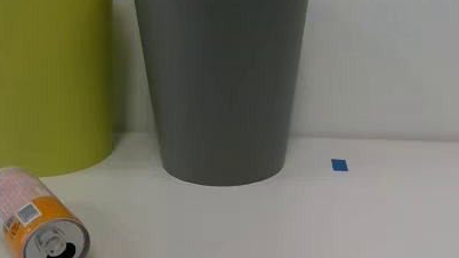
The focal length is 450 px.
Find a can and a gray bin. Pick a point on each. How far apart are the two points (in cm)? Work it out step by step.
Can: pixel (38, 230), depth ~ 33.0 cm
Gray bin: pixel (223, 70), depth ~ 44.9 cm
Gap across the image ~ 19.3 cm
Depth gap = 44.9 - 33.0 = 11.9 cm
Straight-line distance = sqrt(gap across the image**2 + depth gap**2) = sqrt(19.3**2 + 11.9**2) = 22.7 cm
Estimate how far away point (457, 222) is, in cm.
45.0
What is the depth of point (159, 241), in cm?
40.4
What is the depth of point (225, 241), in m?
0.409
